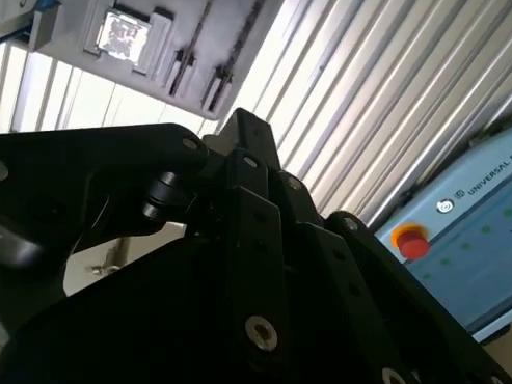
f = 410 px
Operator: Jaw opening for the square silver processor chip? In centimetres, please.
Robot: 3.6
